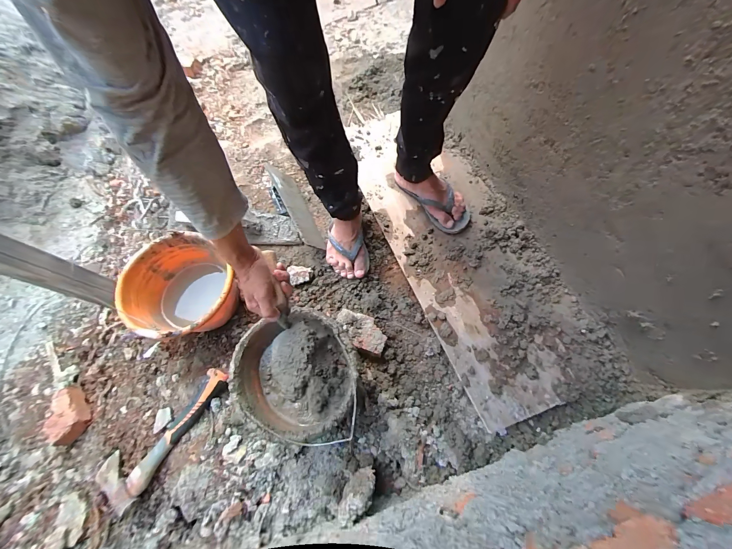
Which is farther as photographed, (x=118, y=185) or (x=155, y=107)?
(x=118, y=185)

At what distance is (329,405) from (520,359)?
401 mm

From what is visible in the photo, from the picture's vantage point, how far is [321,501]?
611 mm

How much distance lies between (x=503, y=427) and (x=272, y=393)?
0.458 metres

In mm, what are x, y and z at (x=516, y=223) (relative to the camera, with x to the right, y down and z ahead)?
(367, -124, 757)

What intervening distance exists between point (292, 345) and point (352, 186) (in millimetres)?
377

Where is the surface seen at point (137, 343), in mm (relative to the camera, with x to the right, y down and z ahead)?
(-594, 180, 804)

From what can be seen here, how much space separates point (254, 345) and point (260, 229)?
35.4 cm

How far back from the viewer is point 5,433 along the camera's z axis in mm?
773

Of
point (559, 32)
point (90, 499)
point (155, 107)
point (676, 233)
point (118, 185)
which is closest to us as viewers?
point (155, 107)

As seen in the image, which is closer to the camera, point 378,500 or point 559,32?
point 559,32

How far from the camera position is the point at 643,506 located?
27.8 centimetres

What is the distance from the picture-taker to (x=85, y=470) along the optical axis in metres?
0.716

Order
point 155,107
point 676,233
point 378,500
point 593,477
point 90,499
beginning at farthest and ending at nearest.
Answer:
point 90,499 → point 378,500 → point 676,233 → point 593,477 → point 155,107

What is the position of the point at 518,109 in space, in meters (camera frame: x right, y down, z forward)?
(0.328, -0.354, 0.664)

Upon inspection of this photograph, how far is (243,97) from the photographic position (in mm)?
1143

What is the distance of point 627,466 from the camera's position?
351 millimetres

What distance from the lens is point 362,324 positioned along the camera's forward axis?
0.719 m

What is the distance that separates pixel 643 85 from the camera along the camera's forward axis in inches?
16.69

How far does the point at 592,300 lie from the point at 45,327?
139.6cm

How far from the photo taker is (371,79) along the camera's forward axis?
1.083 meters

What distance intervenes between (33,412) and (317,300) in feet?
2.579

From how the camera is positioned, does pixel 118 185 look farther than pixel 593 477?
Yes
